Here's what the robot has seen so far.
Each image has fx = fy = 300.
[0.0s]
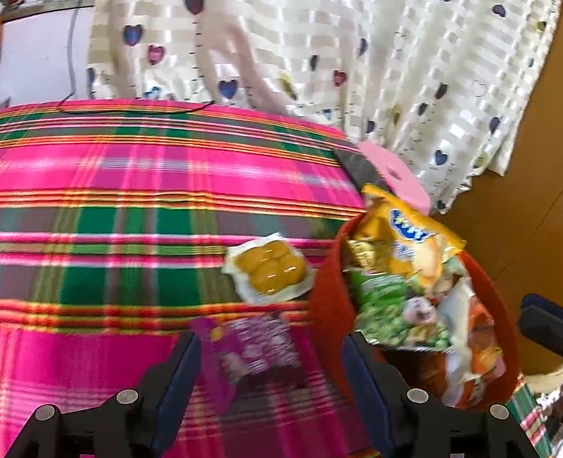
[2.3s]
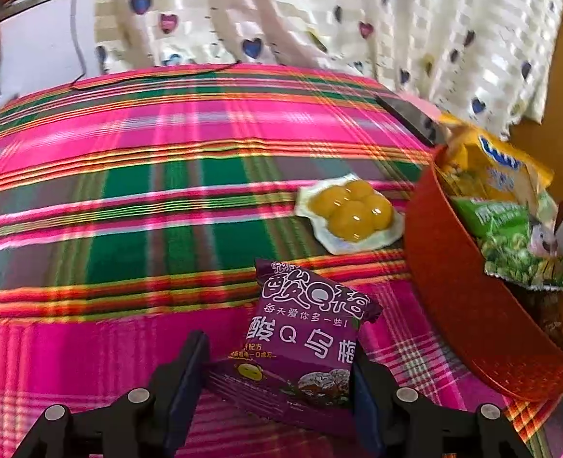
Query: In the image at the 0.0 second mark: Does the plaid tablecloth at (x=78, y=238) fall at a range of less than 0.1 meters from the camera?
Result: No.
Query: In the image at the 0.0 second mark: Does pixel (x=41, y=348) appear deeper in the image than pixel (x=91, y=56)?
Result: No.
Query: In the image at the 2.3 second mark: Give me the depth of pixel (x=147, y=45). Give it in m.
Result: Relative to the camera, pixel (x=147, y=45) sits at a depth of 0.437 meters.
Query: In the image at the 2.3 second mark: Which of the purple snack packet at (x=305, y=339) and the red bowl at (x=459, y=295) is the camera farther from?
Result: Of the two, the purple snack packet at (x=305, y=339) and the red bowl at (x=459, y=295), the farther is the red bowl.
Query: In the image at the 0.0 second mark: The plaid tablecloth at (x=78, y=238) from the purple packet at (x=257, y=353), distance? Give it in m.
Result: The straight-line distance between the plaid tablecloth at (x=78, y=238) and the purple packet at (x=257, y=353) is 0.184 meters.
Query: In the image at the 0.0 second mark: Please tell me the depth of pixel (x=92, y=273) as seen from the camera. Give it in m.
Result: Pixel (x=92, y=273) sits 0.194 meters from the camera.
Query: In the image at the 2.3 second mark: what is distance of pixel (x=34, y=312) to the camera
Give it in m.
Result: Judging by eye, pixel (x=34, y=312) is 0.114 meters from the camera.
